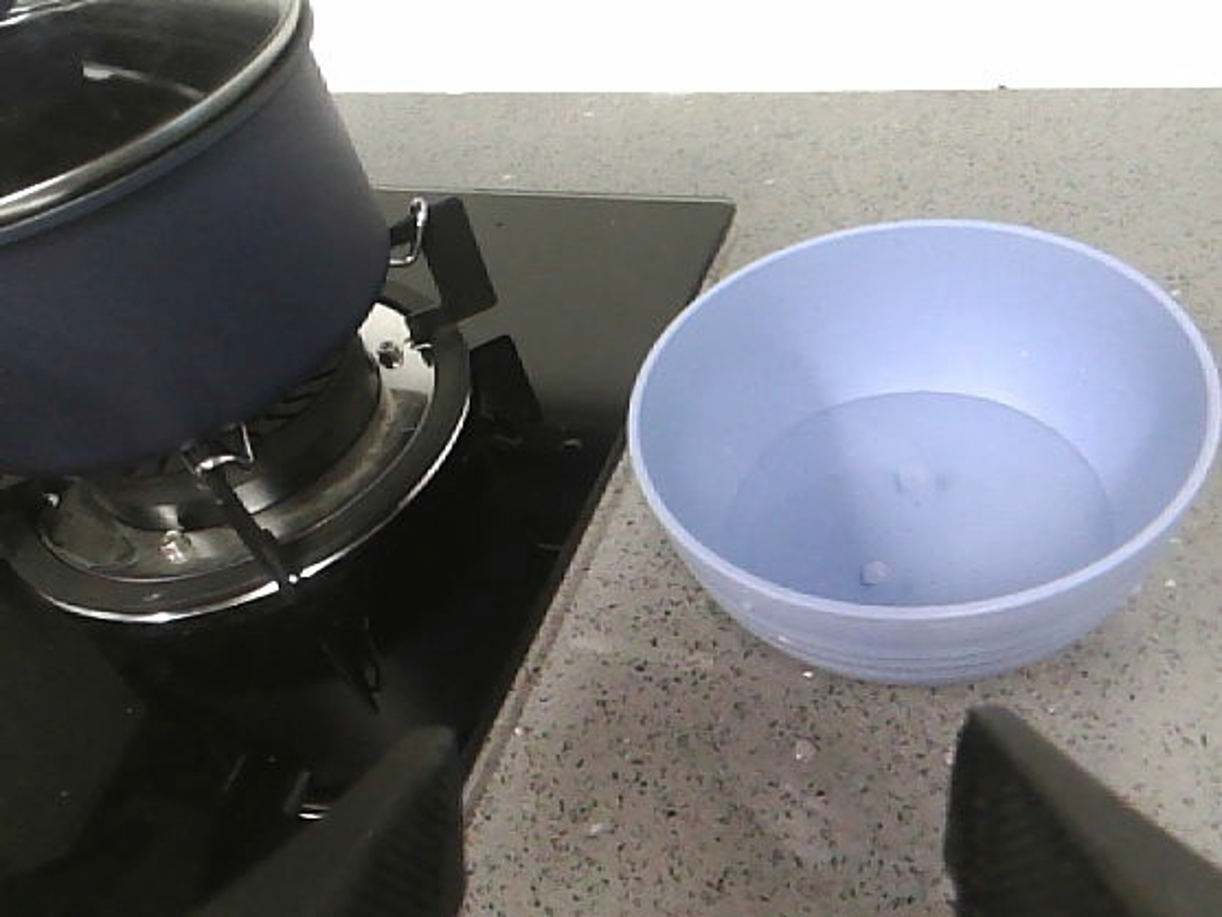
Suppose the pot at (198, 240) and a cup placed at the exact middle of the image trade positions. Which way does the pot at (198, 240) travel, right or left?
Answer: right
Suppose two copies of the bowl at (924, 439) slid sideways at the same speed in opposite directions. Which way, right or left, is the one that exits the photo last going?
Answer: left
